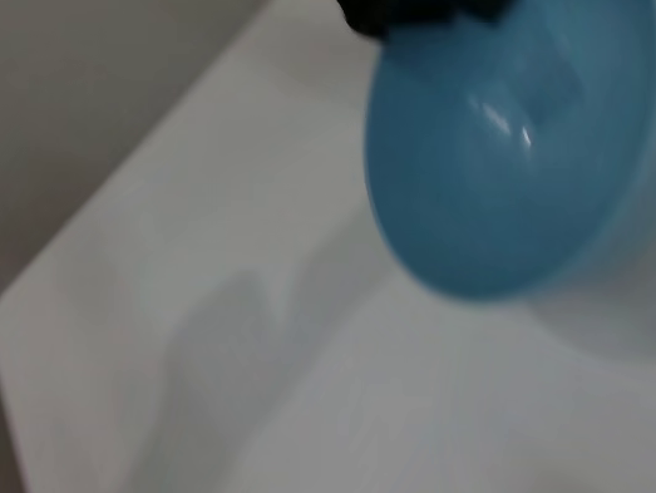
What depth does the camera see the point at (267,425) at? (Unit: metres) 0.399 metres
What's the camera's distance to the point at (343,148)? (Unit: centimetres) 49.5 centimetres
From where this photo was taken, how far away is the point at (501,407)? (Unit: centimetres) 32.0 centimetres
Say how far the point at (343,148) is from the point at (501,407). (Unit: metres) 0.228 metres
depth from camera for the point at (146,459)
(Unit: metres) 0.443 metres
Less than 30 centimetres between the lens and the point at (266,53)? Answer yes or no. No
